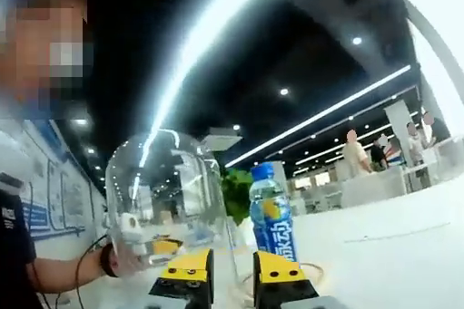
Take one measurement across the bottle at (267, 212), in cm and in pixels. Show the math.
Actual size ≈ 6.4 cm
Opposite edges: (251, 215), (290, 210)
Size in pixels = √((290 − 251)² + (215 − 210)²) = 39 px
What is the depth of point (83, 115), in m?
2.635
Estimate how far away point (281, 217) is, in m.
0.282
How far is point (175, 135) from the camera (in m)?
0.216
